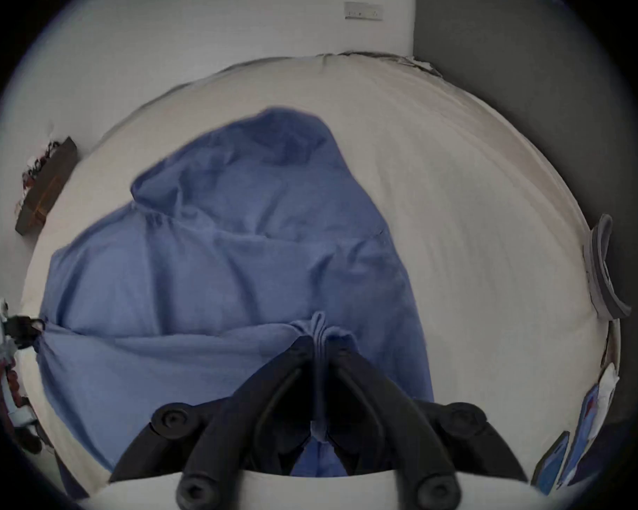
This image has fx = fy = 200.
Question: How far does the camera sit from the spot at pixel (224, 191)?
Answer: 154 millimeters.

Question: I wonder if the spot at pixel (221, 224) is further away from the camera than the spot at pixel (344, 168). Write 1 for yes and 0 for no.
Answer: 0

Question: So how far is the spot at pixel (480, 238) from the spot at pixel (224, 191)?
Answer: 226 millimeters.

